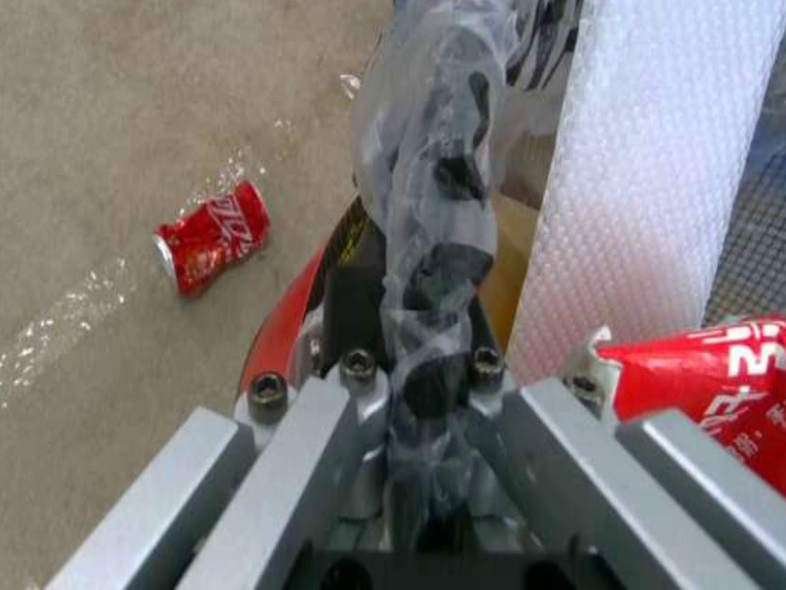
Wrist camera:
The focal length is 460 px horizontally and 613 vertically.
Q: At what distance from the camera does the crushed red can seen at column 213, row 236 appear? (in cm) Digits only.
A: 51.2
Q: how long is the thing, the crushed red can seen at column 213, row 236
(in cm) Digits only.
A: 11.9
